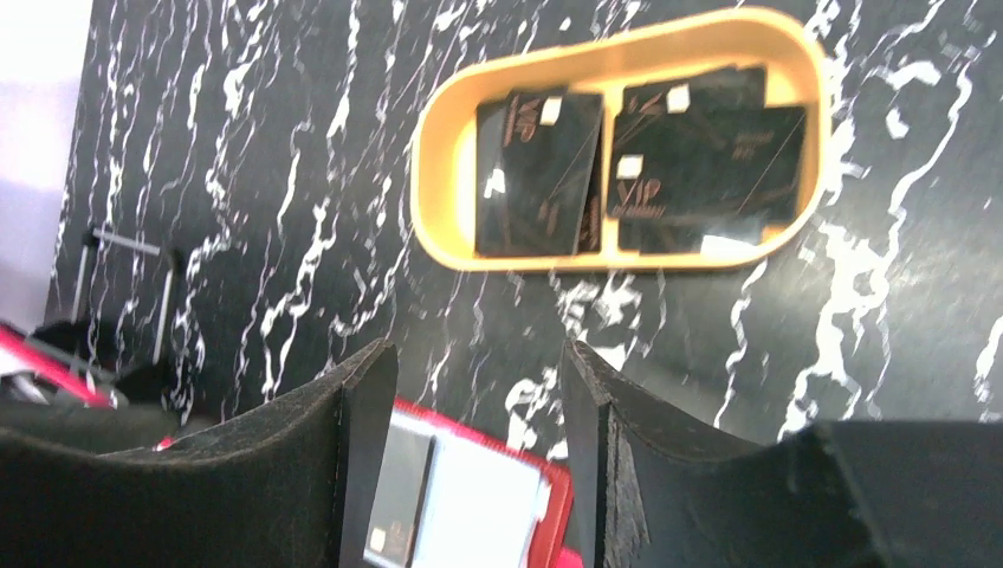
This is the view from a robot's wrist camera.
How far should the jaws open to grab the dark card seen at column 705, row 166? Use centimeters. 5.1 cm
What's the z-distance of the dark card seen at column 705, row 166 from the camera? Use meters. 0.239 m
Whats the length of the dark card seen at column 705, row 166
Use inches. 3.3 in
